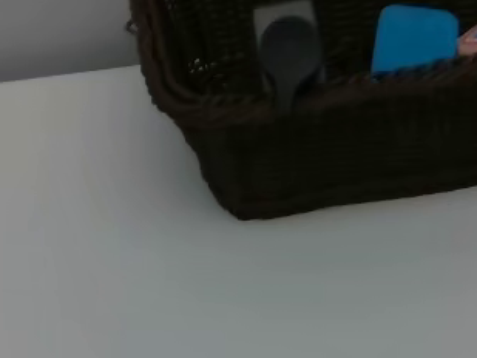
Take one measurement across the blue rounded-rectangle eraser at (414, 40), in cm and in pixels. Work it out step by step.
Real span ≈ 5.0 cm
Edges: (375, 40), (457, 40)
Apparent span = 457 − 375 = 82 px
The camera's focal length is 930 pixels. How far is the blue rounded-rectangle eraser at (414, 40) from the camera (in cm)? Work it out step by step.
Depth = focal length × real span / apparent span = 930 × 5.0 / 82 = 56.7 cm
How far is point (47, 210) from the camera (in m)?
0.58
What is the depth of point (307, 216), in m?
0.56
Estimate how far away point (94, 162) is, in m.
0.60
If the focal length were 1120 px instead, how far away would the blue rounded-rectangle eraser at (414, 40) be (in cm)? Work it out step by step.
Depth = focal length × real span / apparent span = 1120 × 5.0 / 82 = 68.3 cm
